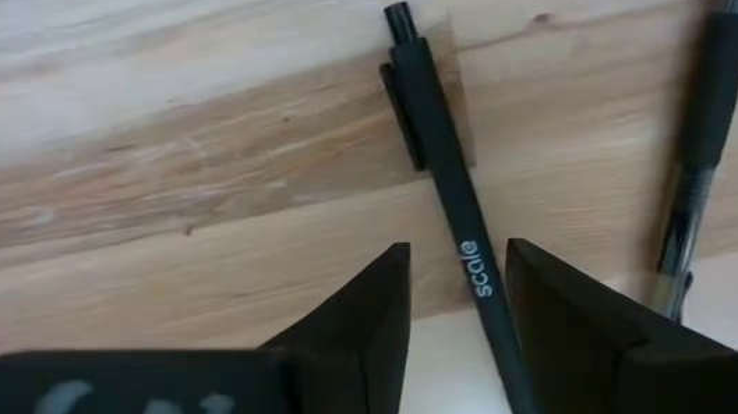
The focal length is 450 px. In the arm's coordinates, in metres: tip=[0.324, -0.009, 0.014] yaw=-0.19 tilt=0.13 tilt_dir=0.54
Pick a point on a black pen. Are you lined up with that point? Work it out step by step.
Black pen: at (734, 18)
Going straight down, the gripper lands at: (445, 232)
Offset right in the image ~ 0.070 m
Offset up in the image ~ 0.057 m
Image right, in the arm's axes = (cos(yaw), sin(yaw)) = (cos(-0.19), sin(-0.19)) = (0.982, -0.189)
Image up, in the arm's axes = (-sin(yaw), cos(yaw)) = (0.189, 0.982)
Move = offset right * image right + offset up * image up = 0.070 * (0.982, -0.189) + 0.057 * (0.189, 0.982) = (0.080, 0.043) m
Target = tip + move = (0.324, -0.009) + (0.080, 0.043) = (0.404, 0.034) m
Length of the move = sqrt(0.080**2 + 0.043**2) = 0.091 m
Lined up (within 0.02 m)? 0.091 >= 0.02, so no
